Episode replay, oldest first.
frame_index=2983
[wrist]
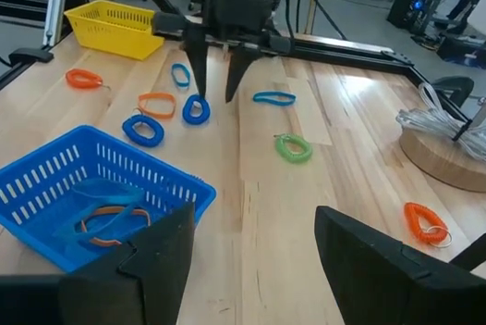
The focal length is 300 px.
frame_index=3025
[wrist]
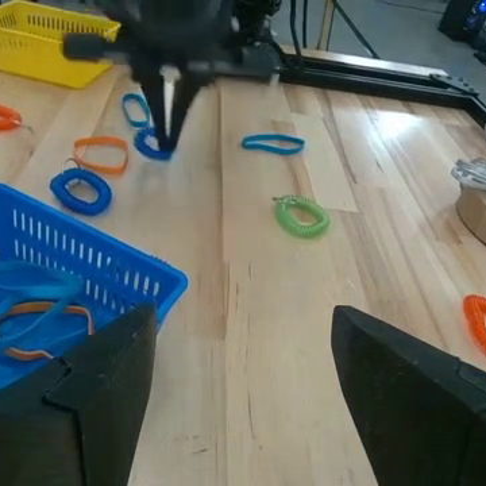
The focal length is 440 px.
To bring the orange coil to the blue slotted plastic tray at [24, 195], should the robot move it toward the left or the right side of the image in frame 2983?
left
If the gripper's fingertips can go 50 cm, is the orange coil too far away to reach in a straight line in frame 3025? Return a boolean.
false
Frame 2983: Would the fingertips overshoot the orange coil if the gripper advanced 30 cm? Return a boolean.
true
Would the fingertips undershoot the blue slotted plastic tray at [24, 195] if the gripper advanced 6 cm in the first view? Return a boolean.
true
